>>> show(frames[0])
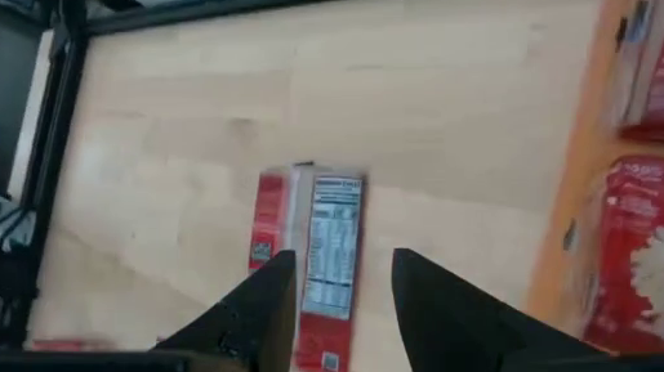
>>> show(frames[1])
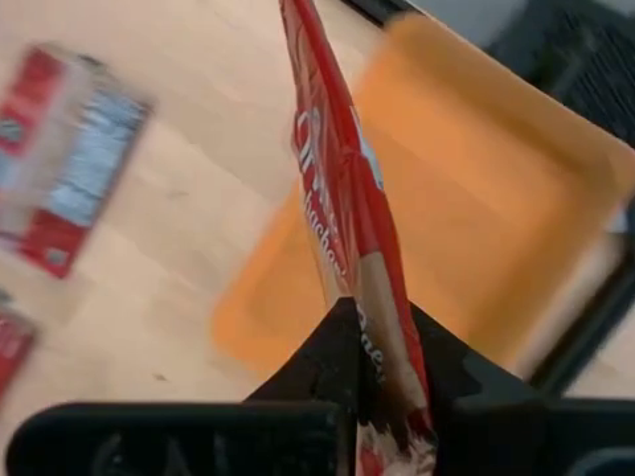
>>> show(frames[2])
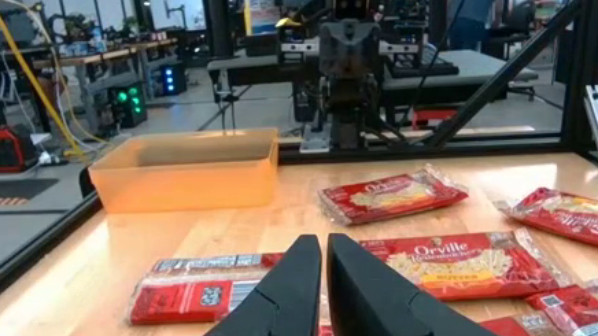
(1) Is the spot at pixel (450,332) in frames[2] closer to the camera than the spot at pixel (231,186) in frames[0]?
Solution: Yes
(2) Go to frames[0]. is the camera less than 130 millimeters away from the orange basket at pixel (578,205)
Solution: No
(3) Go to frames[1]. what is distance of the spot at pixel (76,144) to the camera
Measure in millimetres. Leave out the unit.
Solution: 332
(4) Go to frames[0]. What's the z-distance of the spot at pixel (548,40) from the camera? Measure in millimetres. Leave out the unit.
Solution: 274
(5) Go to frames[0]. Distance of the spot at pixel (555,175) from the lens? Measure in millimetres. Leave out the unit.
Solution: 261
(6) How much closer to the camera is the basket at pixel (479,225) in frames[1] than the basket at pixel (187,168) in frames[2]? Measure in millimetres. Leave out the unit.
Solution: 251
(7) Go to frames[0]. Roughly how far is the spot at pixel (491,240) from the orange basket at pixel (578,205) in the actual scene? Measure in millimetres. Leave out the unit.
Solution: 52
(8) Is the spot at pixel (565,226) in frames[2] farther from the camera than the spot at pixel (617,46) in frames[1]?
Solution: No
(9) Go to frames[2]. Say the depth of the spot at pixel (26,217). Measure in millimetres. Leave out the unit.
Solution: 2736
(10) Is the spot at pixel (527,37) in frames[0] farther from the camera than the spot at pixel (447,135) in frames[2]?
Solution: No
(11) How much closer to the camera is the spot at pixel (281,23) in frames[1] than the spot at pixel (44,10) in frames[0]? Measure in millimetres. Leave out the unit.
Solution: 2039
